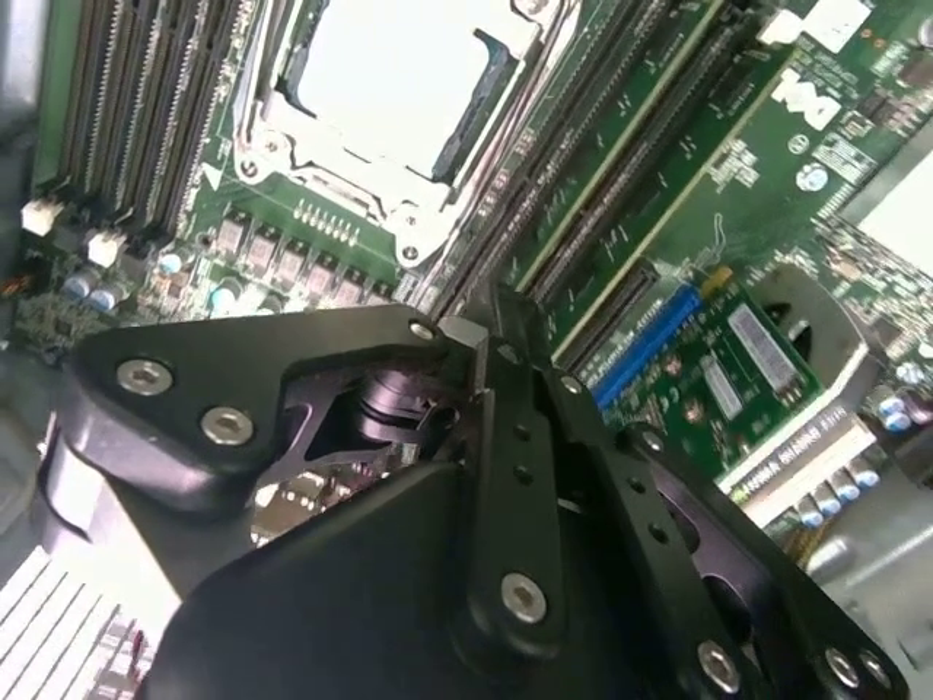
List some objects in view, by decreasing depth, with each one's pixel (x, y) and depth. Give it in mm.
- cylindrical capacitor: [808, 512], 237 mm
- cylindrical capacitor: [827, 502], 232 mm
- cylindrical capacitor: [841, 483], 229 mm
- cylindrical capacitor: [863, 474], 223 mm
- cylindrical capacitor: [894, 422], 206 mm
- cylindrical capacitor: [885, 400], 205 mm
- cylindrical capacitor: [271, 305], 203 mm
- cylindrical capacitor: [919, 409], 201 mm
- black memory slot: [598, 330], 200 mm
- cylindrical capacitor: [105, 298], 198 mm
- cylindrical capacitor: [225, 296], 197 mm
- cylindrical capacitor: [80, 283], 196 mm
- cylindrical capacitor: [172, 261], 189 mm
- black memory slot: [196, 118], 170 mm
- black memory slot: [664, 127], 163 mm
- black memory slot: [133, 50], 160 mm
- black memory slot: [94, 32], 158 mm
- black memory slot: [175, 35], 157 mm
- black memory slot: [605, 41], 153 mm

